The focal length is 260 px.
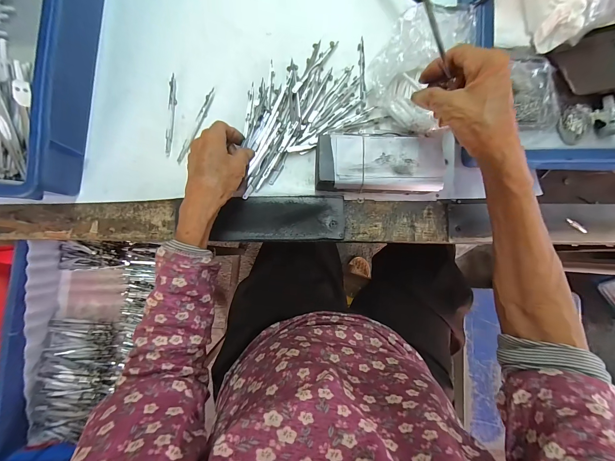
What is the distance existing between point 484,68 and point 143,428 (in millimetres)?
408

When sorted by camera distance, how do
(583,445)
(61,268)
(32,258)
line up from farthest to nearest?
1. (61,268)
2. (32,258)
3. (583,445)

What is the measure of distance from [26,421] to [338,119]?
28.90 inches

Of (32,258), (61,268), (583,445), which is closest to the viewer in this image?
(583,445)

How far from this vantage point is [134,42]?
355 millimetres

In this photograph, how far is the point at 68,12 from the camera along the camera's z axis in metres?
0.308

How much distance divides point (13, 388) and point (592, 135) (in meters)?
0.973

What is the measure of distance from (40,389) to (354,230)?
0.632m

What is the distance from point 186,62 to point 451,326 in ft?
1.938

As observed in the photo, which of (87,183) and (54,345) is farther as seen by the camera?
(54,345)

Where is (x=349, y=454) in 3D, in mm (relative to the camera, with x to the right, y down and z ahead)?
(31, 163, 190)

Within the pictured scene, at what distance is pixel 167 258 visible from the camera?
264mm

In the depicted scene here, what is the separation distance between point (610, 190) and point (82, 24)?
0.749m

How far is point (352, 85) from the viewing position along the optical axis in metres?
0.362

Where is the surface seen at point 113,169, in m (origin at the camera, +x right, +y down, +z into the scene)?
(-0.255, -0.080, 0.345)

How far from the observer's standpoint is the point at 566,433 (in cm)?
18.9

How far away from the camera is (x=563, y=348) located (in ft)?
0.762

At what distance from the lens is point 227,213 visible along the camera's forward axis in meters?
0.329

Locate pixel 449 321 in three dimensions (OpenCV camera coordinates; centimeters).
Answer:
(25.1, 16.1, 46.3)

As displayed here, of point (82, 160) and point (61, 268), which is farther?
point (61, 268)

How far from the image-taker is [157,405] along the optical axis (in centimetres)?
22.9

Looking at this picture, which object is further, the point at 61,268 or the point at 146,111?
the point at 61,268

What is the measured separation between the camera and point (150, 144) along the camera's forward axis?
1.126ft
